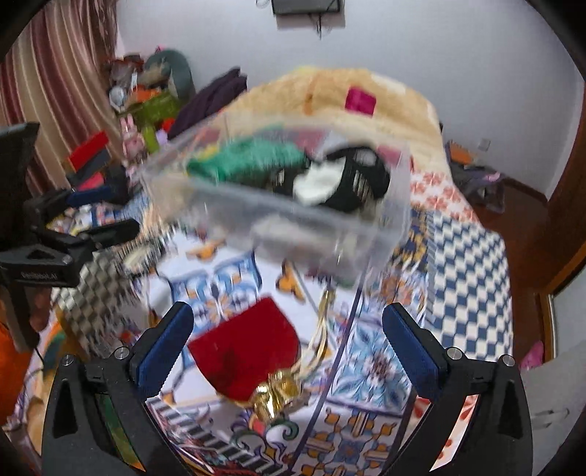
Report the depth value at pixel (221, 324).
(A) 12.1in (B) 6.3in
(B)
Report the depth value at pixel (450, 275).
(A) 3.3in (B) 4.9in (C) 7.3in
(C)
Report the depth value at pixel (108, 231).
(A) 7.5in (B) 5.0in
(B)
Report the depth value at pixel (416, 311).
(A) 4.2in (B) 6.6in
(B)
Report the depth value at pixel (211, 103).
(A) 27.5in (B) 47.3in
(A)
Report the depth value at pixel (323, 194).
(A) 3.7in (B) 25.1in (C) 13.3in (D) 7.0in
(D)
